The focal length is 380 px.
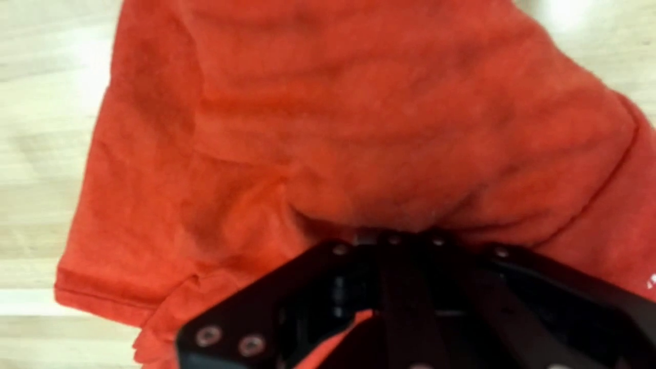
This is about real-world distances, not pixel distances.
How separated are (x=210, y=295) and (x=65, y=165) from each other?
0.10 meters

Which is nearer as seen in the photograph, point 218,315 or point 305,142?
point 218,315

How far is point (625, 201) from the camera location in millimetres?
125

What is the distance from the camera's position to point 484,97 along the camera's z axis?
125 mm

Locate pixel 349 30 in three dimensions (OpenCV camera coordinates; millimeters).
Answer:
(7, -52, 127)

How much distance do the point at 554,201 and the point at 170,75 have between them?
0.15m

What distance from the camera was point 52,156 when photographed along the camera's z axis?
189 mm

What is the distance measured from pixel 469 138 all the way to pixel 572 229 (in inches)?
1.90

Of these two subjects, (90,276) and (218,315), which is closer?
(218,315)

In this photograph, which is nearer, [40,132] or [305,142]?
[305,142]

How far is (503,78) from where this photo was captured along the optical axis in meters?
0.12

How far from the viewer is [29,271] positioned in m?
0.24

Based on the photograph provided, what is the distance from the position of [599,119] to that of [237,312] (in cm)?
12.5

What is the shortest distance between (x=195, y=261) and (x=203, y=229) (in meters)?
0.02

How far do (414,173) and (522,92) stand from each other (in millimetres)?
44

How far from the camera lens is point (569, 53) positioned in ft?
0.43

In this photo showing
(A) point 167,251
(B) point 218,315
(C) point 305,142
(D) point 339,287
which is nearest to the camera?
(B) point 218,315

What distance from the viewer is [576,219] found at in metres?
0.13

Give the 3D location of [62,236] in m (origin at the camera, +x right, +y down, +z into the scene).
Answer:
(-0.156, 0.030, 0.220)

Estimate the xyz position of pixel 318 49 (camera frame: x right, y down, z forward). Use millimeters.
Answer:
(-4, -47, 130)

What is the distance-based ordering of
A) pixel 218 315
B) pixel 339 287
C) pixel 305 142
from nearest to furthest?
pixel 218 315, pixel 339 287, pixel 305 142

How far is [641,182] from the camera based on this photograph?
123 mm

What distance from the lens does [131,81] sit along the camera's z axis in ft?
0.51
